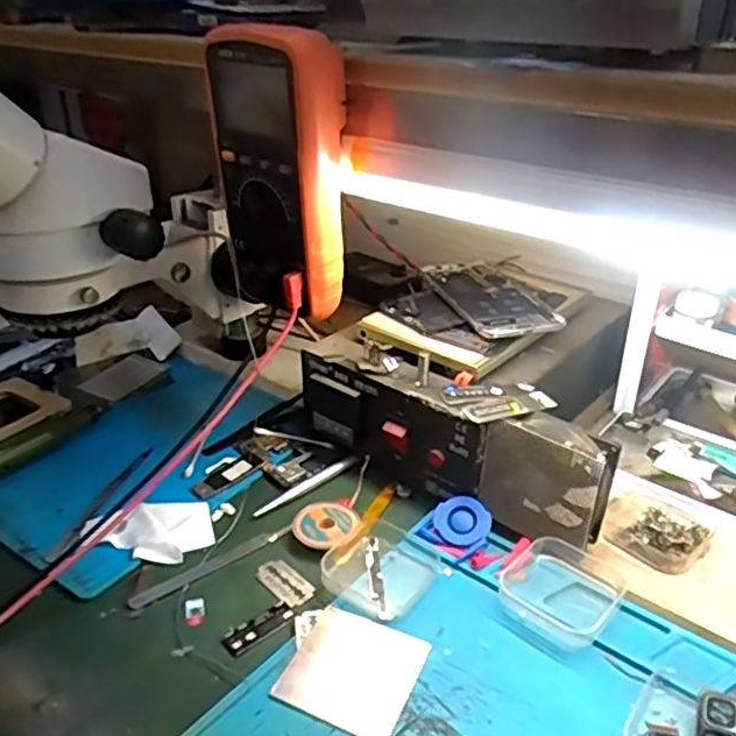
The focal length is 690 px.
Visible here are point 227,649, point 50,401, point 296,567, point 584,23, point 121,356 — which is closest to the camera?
point 584,23

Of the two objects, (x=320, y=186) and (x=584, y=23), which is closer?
(x=584, y=23)

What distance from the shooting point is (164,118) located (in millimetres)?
926

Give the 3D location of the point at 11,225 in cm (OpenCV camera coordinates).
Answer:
(-22.6, -9.0, 43.8)

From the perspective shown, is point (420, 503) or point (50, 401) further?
point (50, 401)

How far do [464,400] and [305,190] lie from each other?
0.173 metres

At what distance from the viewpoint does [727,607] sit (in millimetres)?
432

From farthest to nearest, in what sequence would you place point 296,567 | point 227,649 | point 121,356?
point 121,356
point 296,567
point 227,649

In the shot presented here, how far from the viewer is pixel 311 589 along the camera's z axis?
440 millimetres

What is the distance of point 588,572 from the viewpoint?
0.445 meters

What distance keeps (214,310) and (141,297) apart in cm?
25.5

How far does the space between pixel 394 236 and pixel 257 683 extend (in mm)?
505

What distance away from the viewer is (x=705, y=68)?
1.103 feet

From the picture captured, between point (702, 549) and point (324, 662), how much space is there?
0.865ft

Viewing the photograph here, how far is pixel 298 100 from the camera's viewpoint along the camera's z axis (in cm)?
39.4

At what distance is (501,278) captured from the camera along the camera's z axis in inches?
23.21

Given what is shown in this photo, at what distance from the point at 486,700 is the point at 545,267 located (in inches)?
18.87

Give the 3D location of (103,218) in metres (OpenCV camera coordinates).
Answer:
(-0.179, -0.101, 0.466)

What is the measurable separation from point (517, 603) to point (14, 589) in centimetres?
30.3

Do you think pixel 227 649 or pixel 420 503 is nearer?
pixel 227 649

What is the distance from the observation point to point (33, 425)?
22.16 inches

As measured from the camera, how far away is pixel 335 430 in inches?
21.18

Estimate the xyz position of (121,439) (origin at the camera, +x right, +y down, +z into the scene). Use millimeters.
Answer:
(-202, 59, 567)
